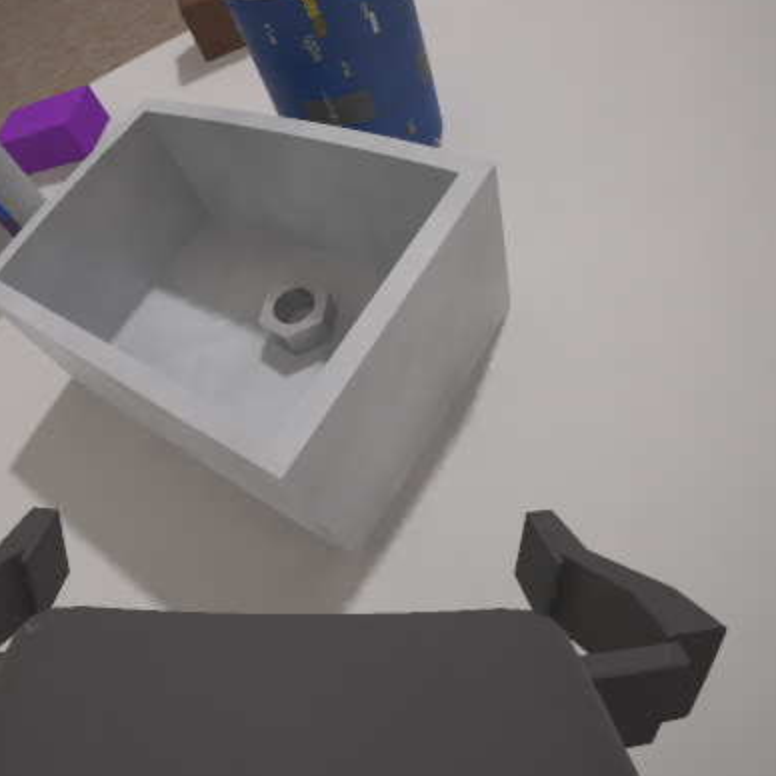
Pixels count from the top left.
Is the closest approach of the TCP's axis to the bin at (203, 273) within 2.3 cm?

No

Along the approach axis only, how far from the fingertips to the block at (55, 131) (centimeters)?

27.5 cm

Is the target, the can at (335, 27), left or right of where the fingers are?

Right

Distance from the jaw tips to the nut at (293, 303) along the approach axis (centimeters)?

13.1 cm

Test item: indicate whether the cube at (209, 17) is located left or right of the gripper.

Left

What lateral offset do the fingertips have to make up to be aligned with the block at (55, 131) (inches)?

Left: 5.8 in

